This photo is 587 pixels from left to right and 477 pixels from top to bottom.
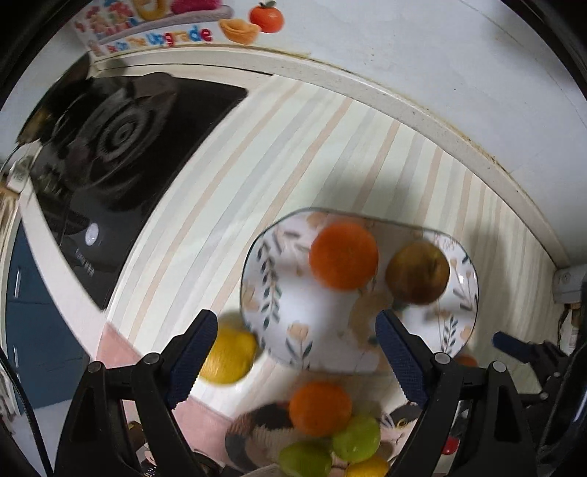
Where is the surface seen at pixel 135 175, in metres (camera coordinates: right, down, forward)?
(-0.233, -0.096, 0.264)

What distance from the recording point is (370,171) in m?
0.268

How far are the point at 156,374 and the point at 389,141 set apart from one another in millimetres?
344

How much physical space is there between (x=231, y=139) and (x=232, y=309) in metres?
0.219

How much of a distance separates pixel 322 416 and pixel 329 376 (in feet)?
0.183

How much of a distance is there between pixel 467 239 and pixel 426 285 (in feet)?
0.491

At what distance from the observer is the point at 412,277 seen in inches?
6.94

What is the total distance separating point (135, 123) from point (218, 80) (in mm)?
163

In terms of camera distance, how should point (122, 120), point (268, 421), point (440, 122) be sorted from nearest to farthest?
point (268, 421) → point (440, 122) → point (122, 120)

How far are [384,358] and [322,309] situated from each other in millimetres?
87

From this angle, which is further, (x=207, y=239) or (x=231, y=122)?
(x=231, y=122)

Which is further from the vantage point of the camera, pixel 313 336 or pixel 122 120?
pixel 122 120

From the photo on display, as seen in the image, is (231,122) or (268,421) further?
(231,122)

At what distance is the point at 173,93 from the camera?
9.52 inches

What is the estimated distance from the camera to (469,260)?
210mm

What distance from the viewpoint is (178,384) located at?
0.204 feet

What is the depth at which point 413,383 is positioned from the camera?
2.50 inches

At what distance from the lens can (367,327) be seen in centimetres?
21.6

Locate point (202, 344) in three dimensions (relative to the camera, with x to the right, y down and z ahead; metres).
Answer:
(-0.042, 0.048, 0.088)

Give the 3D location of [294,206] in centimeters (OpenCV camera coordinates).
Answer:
(0.1, -3.6, 25.6)

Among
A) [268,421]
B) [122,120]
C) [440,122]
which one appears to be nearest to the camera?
[268,421]

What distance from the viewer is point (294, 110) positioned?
29.3cm

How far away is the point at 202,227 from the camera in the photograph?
0.822ft
